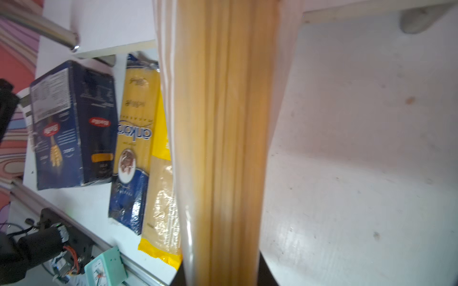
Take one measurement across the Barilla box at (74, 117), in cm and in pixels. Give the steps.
True size ~ 19.7 cm
Edges: (70, 60), (80, 186)
Apparent size = sqrt((80 - 70)**2 + (186 - 60)**2) = 126 px
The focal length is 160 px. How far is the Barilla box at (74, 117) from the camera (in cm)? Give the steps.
Distance from the camera = focal length * true size / apparent size = 160 * 19.7 / 126 = 25.0 cm
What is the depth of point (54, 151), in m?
0.283
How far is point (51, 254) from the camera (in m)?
0.344
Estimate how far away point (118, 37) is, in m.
0.248
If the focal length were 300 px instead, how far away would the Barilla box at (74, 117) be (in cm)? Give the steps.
Distance from the camera = focal length * true size / apparent size = 300 * 19.7 / 126 = 46.9 cm
